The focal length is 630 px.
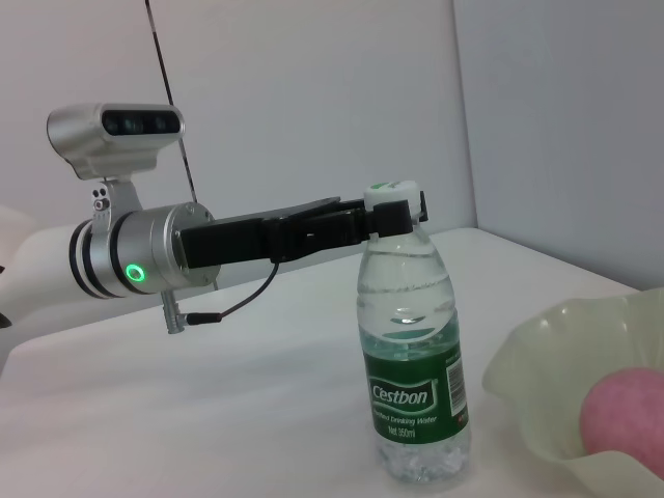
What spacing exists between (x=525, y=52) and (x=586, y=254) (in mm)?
230

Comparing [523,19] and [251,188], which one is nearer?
[523,19]

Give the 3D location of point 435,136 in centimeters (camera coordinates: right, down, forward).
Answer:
(12.8, -15.2, 83.4)

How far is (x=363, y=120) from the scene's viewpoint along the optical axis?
2.636 ft

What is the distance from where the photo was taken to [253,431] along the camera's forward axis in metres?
0.47

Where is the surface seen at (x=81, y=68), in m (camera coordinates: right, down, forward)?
(-0.281, -0.198, 0.692)

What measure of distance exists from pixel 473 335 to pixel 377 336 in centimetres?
22.1

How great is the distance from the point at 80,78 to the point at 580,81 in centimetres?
52.6

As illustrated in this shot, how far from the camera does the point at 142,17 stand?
703mm

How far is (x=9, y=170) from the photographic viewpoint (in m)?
0.70

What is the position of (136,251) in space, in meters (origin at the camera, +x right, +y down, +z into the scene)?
(-0.127, 0.001, 0.395)

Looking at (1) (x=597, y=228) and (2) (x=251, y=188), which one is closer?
(1) (x=597, y=228)

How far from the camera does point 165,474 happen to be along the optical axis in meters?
0.44

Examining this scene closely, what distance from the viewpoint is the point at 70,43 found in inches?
26.84

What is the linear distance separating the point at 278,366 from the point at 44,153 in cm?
37.6

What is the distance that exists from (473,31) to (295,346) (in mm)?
441

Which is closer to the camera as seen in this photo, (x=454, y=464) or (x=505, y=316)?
(x=454, y=464)

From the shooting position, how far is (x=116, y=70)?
710mm

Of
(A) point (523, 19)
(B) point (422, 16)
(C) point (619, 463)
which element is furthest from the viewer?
(B) point (422, 16)

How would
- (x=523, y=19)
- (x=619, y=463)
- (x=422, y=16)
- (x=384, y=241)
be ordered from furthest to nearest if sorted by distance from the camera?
(x=422, y=16), (x=523, y=19), (x=384, y=241), (x=619, y=463)

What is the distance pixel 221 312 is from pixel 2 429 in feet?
0.81

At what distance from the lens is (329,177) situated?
81.3cm

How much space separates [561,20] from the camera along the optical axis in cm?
62.6
